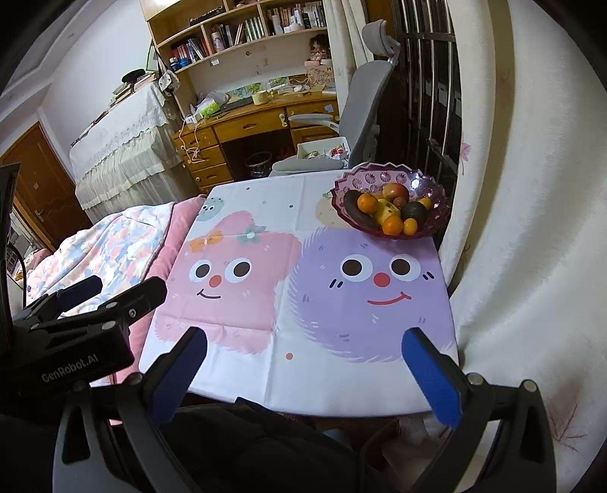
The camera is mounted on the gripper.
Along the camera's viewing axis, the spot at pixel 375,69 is 580 millimeters out.
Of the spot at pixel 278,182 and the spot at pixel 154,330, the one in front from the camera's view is the spot at pixel 154,330.
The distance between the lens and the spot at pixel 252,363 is 387 millimeters.
